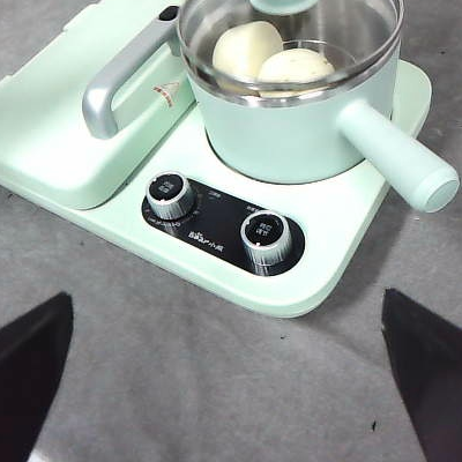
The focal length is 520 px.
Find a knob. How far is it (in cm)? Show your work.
Location: (171, 196)
Endpoints: (160, 175), (180, 216)
Apparent size = √((180 - 160)² + (216 - 175)²) = 46 px
True size ≈ 3.6 cm
Depth = focal length × true size / apparent size = 520 × 3.6 / 46 = 40.7 cm
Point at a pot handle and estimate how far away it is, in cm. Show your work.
Location: (422, 178)
Endpoints: (348, 103), (447, 202)
Apparent size = √((447 - 348)² + (202 - 103)²) = 140 px
True size ≈ 8.7 cm
Depth = focal length × true size / apparent size = 520 × 8.7 / 140 = 32.3 cm
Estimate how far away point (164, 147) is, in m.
0.442
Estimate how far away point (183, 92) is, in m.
0.451
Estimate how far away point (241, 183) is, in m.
0.403
